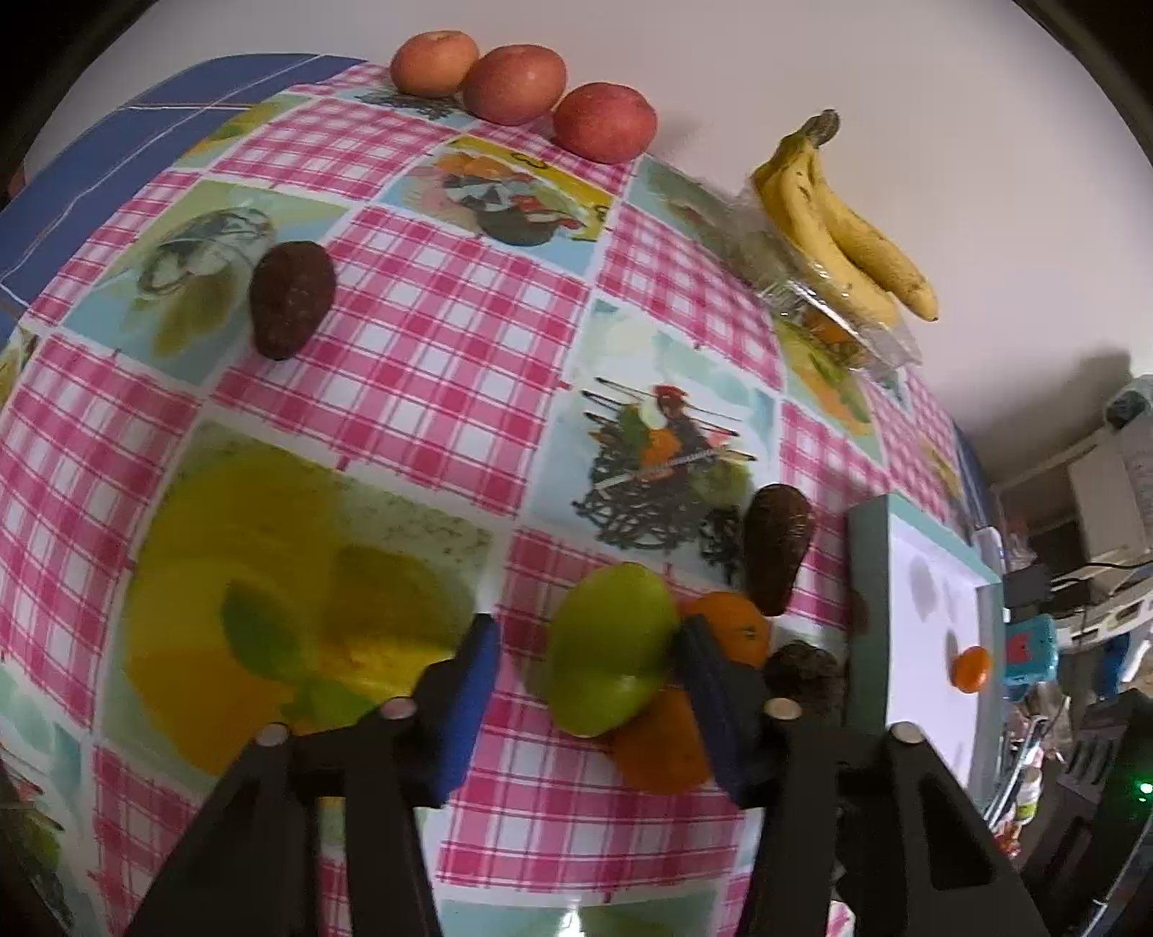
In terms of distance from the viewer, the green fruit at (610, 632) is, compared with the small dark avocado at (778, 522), closer.
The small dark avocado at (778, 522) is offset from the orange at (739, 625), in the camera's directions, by 1.1 in to the right, 1.3 in up and 1.1 in forward.
